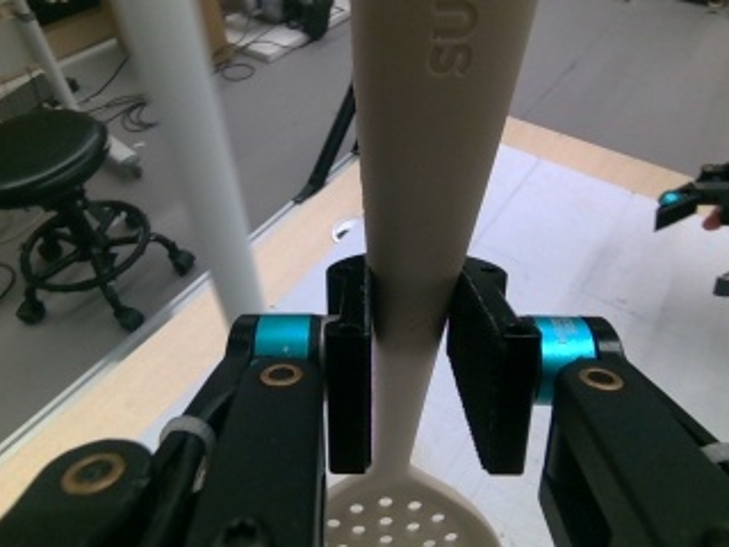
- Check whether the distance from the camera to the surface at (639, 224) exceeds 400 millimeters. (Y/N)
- Y.
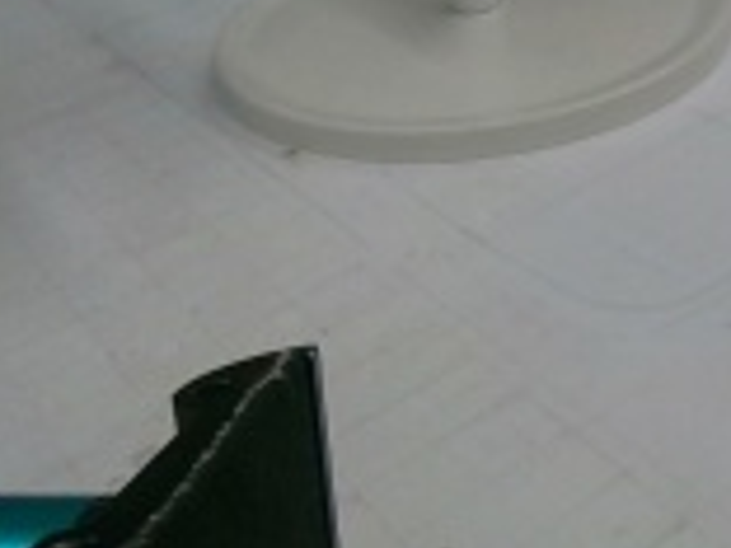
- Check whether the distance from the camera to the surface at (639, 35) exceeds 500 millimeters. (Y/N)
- N.
